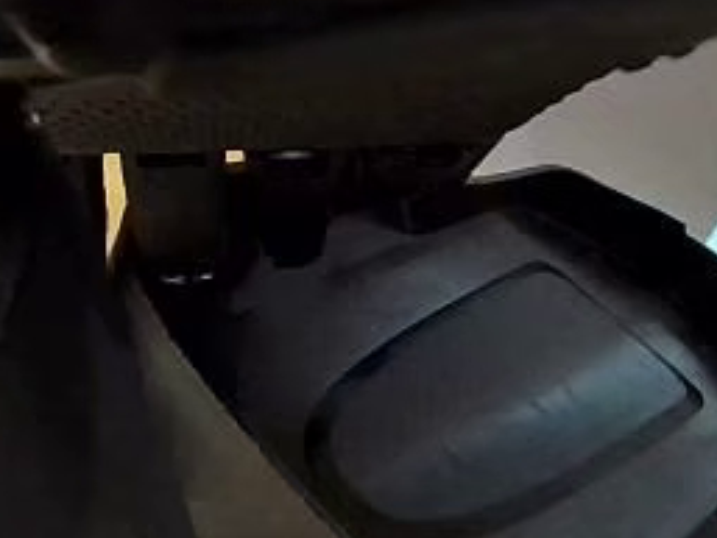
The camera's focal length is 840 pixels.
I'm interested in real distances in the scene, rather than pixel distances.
Question: What is the distance between the spot at (216, 51) and the spot at (51, 266), measured point to point?
Answer: Close to 1.9 cm.

Question: Give me the depth of the spot at (216, 469).
Answer: Around 9.2 cm.

Question: If you stretched a string from the spot at (364, 59) straight to the spot at (216, 469), how long would it be?
Answer: Somewhere around 5.1 cm.

